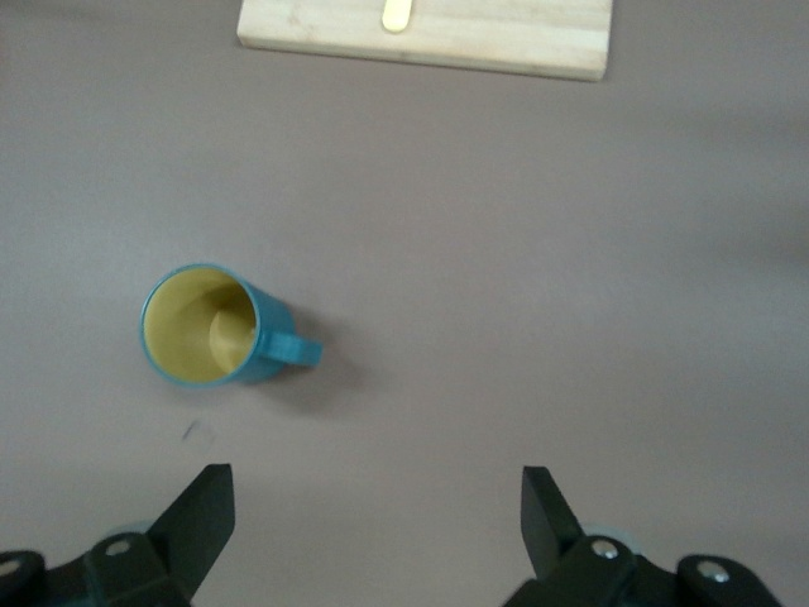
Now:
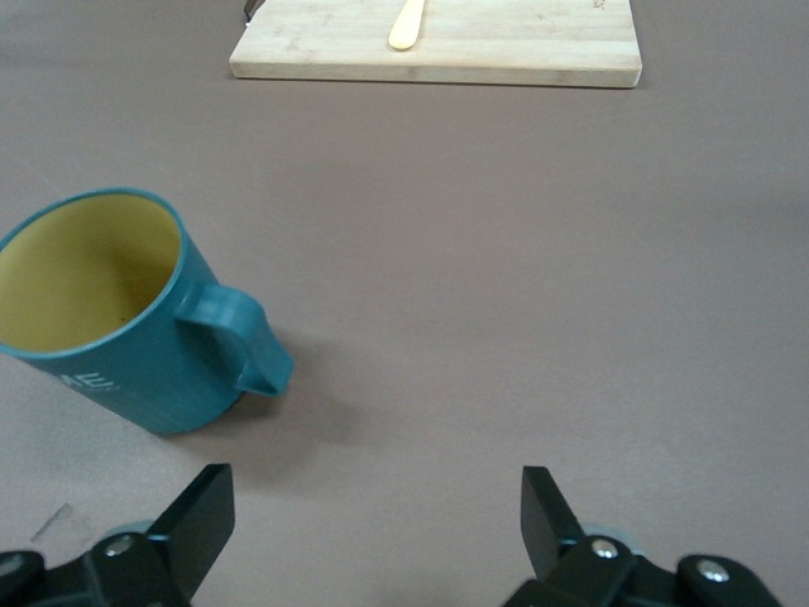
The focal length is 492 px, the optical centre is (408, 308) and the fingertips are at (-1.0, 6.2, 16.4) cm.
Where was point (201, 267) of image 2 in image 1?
[267, 314]
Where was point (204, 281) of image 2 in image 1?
[271, 327]
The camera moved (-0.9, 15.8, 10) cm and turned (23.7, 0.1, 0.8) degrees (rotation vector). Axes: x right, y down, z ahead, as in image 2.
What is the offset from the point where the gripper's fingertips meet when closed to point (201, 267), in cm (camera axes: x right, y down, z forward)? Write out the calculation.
In image 1: (267, 314)
Lens distortion: small
With the camera's turn undone = (267, 314) rotated by (-23.7, -0.1, -0.8) degrees = (254, 534)
Parallax in y = 534 - 267 = 267 px
Pixels from centre = 534 - 308 = 226 px
Depth = (focal length * move down - pixels from centre * move ahead) / parallax = (492 * 15.8 - 226 * 10) / 267 = (7773.6 - 2260) / 267 = 5513.6 / 267 = 20.7 cm
Right of the camera = (x - centre x) * depth / focal length = (201 - 408) * 20.7 / 492 = -8.7 cm
Down from the camera = (y - centre y) * depth / focal length = (267 - 308) * 20.7 / 492 = -1.7 cm
Offset = (right, down, depth) - fingertips = (-8.7, -1.7, 20.7) - (-1.0, 6.2, 16.4) = (-7.7, -7.9, 4.3) cm
Between the fingers? no
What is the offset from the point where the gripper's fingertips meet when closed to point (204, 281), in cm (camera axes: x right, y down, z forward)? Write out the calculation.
In image 1: (271, 327)
Lens distortion: small
With the camera's turn undone = (271, 327) rotated by (-23.7, -0.1, -0.8) degrees = (257, 549)
Parallax in y = 549 - 281 = 268 px
Pixels from centre = 549 - 308 = 241 px
Depth = (focal length * move down - pixels from centre * move ahead) / parallax = (492 * 15.8 - 241 * 10) / 268 = (7773.6 - 2410) / 268 = 5363.6 / 268 = 20.0 cm
Right of the camera = (x - centre x) * depth / focal length = (204 - 408) * 20.0 / 492 = -8.3 cm
Down from the camera = (y - centre y) * depth / focal length = (281 - 308) * 20.0 / 492 = -1.1 cm
Offset = (right, down, depth) - fingertips = (-8.3, -1.1, 20.0) - (-1.0, 6.2, 16.4) = (-7.3, -7.3, 3.6) cm
Between the fingers? no
